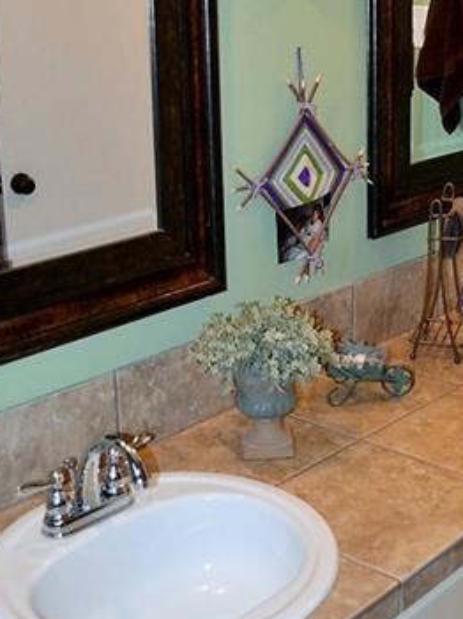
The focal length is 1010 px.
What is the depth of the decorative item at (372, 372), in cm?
183.8
